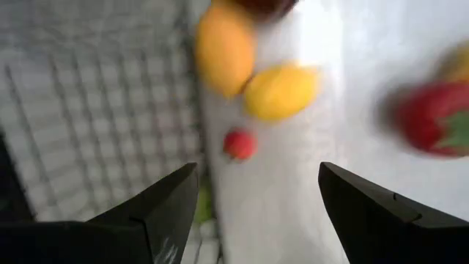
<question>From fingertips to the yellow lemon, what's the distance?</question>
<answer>Around 11.2 centimeters.</answer>
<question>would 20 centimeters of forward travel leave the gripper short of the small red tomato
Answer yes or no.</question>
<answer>No.</answer>
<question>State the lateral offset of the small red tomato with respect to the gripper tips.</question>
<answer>Left 0.9 centimeters.</answer>
